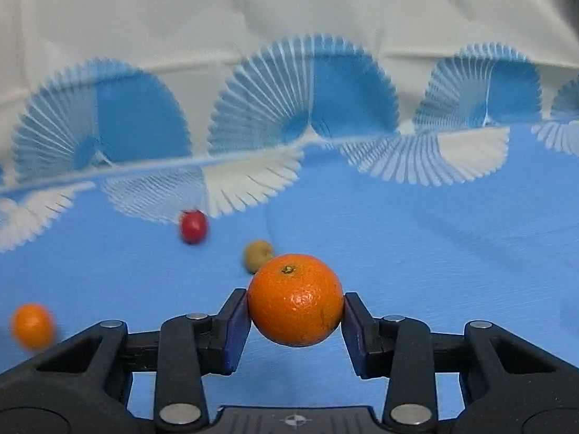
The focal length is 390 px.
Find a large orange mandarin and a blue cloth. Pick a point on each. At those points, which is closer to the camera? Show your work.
Large orange mandarin: at (295, 299), depth ≈ 12.4 cm
Blue cloth: at (483, 277), depth ≈ 30.2 cm
Comparison: 12.4 < 30.2
Answer: large orange mandarin
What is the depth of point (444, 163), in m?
0.466
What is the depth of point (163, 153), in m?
0.507
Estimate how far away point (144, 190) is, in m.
0.462
